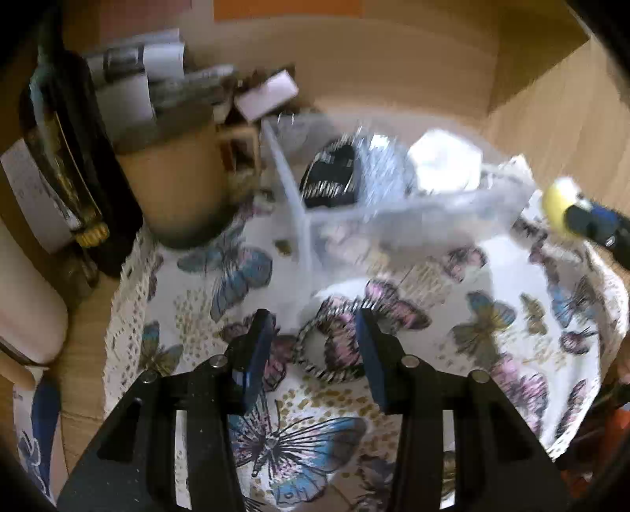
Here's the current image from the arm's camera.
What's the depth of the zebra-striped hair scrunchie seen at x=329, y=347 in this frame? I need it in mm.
Roughly 147mm.
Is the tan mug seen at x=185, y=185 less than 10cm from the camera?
No.
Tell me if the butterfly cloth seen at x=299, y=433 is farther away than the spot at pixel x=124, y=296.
No.
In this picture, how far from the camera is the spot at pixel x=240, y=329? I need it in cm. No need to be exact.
Estimated at 15cm.
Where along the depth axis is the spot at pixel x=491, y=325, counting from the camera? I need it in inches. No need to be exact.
Close to 6in.
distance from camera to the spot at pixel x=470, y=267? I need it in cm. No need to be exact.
About 19cm from the camera.
